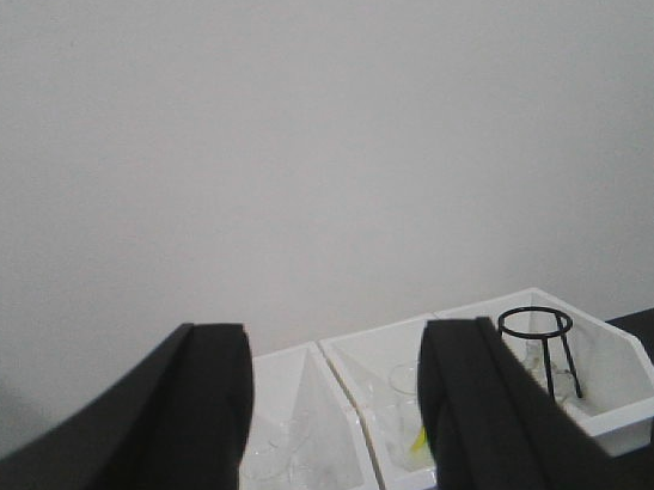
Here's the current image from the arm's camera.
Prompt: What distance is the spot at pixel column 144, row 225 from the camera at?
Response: Roughly 28.4 inches

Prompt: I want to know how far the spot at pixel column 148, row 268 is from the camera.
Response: Roughly 29.0 inches

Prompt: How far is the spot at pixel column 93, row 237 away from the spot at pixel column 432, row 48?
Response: Roughly 19.1 inches

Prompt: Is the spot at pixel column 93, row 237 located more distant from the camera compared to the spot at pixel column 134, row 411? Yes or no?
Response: Yes

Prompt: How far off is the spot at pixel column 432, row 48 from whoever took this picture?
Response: Roughly 29.8 inches

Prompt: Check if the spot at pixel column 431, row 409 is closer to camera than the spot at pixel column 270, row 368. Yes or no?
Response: Yes

